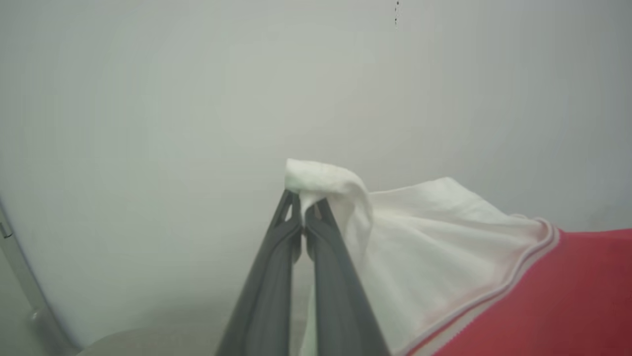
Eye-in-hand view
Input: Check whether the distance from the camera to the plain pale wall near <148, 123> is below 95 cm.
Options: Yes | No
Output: Yes
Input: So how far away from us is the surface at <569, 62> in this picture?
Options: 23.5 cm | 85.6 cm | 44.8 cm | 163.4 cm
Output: 44.8 cm
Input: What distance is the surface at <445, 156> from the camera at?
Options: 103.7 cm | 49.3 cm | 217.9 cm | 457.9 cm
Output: 49.3 cm
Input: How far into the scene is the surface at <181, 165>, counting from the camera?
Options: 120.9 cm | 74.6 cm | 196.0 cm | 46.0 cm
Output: 46.0 cm
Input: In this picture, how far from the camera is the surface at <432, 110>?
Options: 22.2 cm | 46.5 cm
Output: 46.5 cm
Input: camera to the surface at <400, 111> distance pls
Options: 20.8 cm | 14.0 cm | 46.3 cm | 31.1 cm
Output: 46.3 cm
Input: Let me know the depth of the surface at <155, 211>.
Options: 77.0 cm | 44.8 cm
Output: 44.8 cm
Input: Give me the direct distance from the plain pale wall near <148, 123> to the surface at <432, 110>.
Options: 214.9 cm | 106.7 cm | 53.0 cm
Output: 53.0 cm
